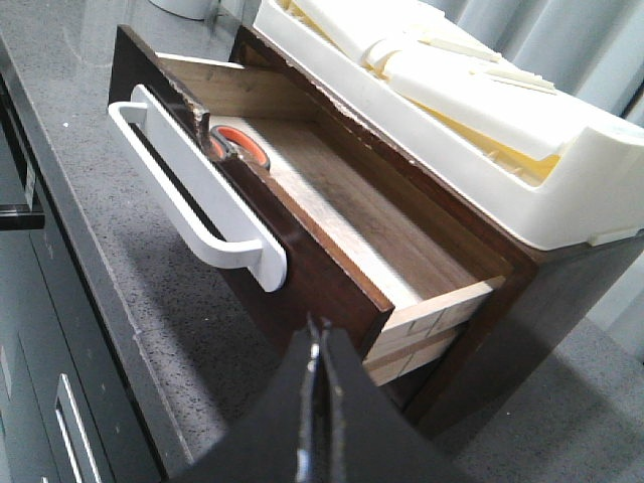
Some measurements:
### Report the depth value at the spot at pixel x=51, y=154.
48.2 cm

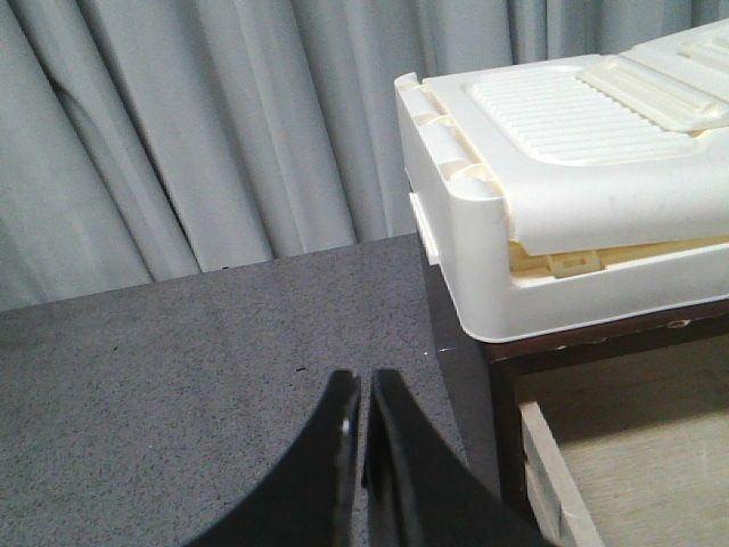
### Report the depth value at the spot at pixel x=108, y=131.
68.3 cm

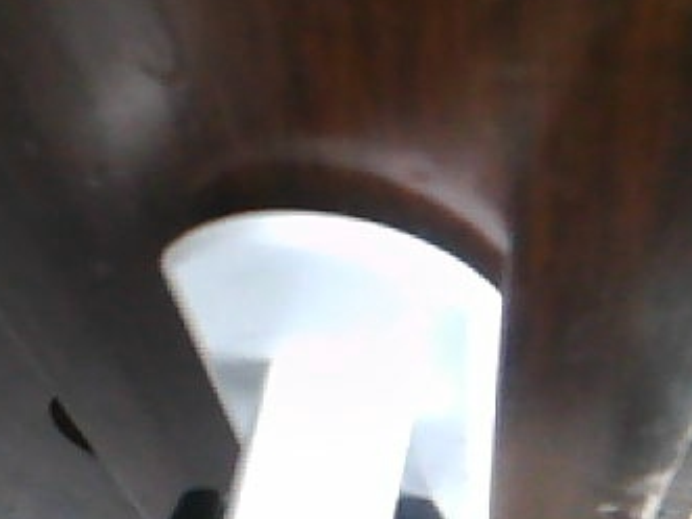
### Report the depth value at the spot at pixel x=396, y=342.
9.7 cm

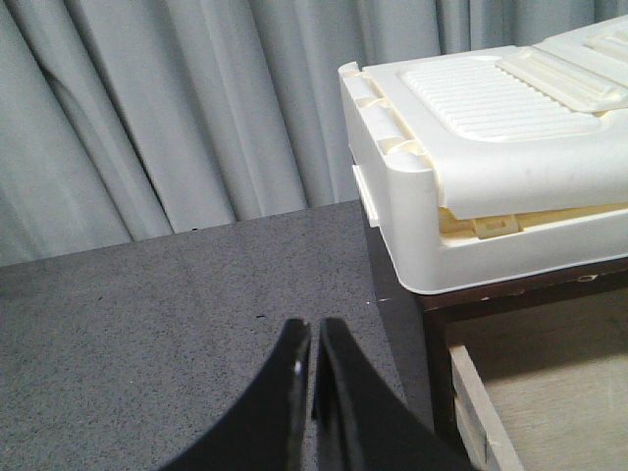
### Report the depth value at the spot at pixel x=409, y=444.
6.6 cm

